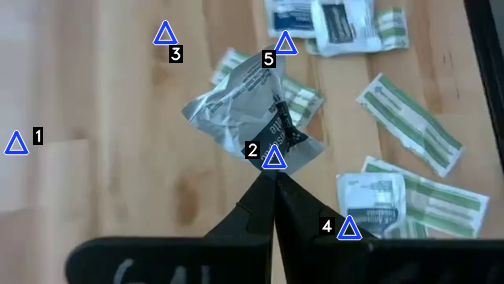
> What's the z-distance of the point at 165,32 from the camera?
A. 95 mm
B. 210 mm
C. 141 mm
B
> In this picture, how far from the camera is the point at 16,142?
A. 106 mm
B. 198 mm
B
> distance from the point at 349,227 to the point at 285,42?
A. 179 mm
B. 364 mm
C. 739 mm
A
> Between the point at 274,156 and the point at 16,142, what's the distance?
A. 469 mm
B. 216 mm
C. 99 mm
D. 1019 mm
B
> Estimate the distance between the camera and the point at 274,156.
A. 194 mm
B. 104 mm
B
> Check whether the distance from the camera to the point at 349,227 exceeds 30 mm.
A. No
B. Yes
B
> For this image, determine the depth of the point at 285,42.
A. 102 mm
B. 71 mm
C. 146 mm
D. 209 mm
D
